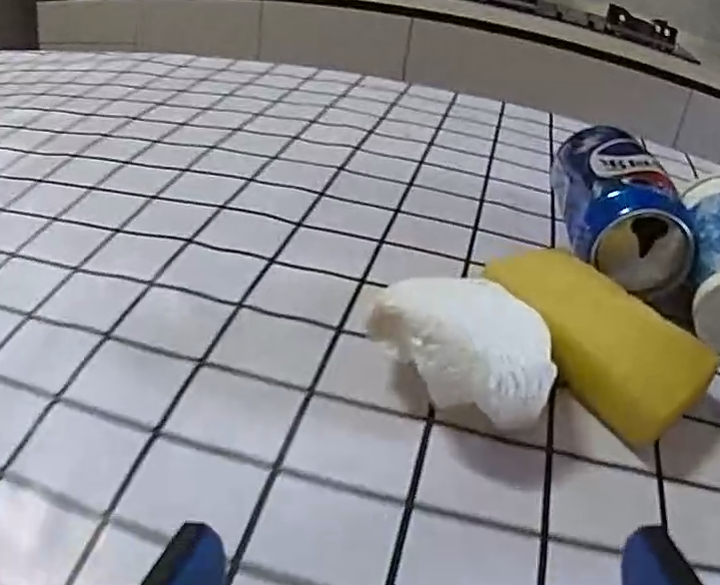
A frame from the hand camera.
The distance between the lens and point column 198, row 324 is 24.8 cm.
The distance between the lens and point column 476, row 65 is 151.5 cm.
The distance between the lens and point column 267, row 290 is 27.2 cm.
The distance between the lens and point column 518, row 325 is 20.4 cm.
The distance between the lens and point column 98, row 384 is 21.5 cm.
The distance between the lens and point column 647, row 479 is 19.9 cm.
